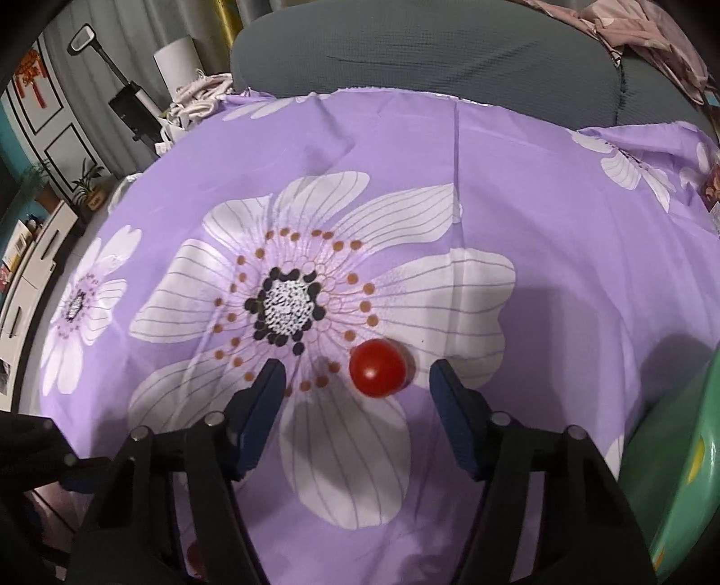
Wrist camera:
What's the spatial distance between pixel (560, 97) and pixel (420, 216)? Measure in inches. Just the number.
15.6
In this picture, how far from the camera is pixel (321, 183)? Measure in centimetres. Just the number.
19.6
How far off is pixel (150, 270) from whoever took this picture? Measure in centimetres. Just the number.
20.1
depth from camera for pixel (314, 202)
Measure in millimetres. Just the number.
175
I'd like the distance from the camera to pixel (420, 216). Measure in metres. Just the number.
0.159
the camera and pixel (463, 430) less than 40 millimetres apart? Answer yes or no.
no
